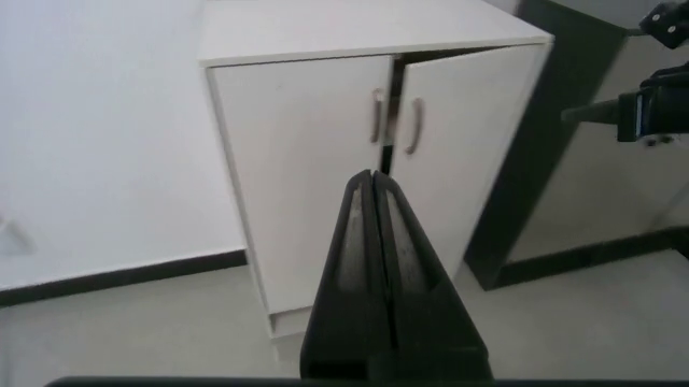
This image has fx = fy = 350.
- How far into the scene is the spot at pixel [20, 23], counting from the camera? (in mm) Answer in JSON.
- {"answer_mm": 619}
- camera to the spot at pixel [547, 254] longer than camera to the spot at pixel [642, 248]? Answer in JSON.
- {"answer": false}
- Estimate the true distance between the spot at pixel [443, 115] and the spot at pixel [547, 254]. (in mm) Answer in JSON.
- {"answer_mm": 726}
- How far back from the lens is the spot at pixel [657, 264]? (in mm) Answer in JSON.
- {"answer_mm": 1281}
